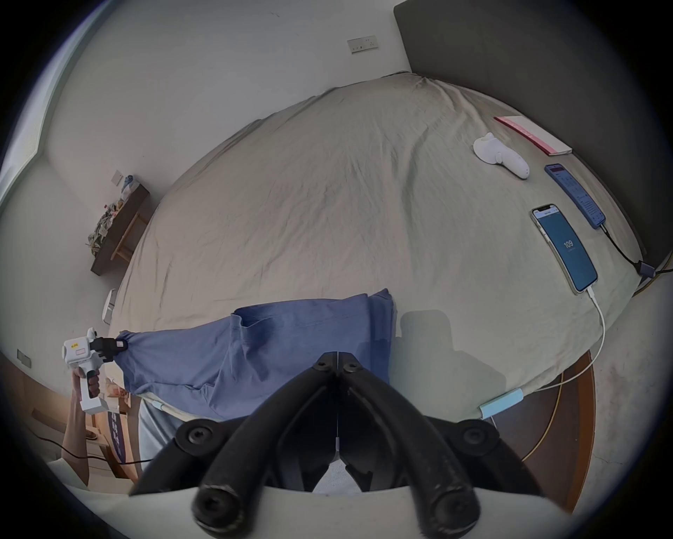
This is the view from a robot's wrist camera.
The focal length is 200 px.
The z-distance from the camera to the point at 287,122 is 74 centimetres.
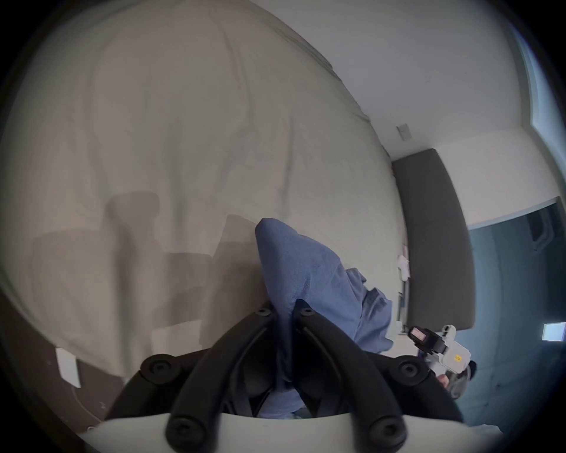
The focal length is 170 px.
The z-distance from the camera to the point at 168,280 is 12 centimetres.
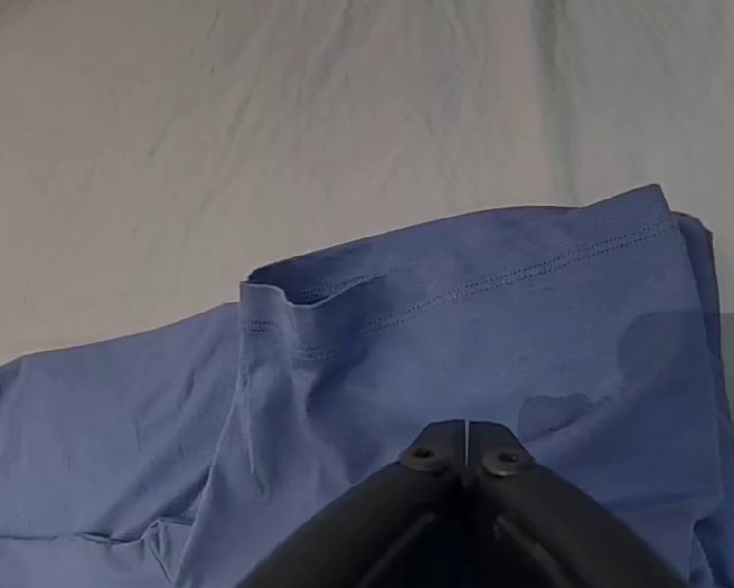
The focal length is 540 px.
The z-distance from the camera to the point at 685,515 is 14 centimetres.
